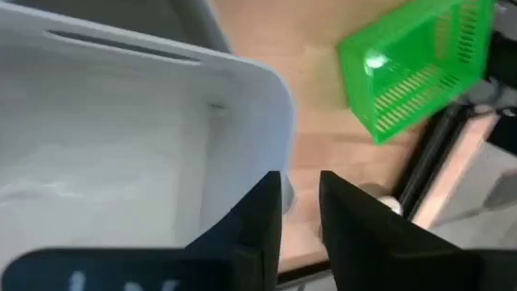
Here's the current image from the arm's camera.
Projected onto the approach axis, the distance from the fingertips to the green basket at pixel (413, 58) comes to 27.3 centimetres.
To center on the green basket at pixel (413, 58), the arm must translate right.
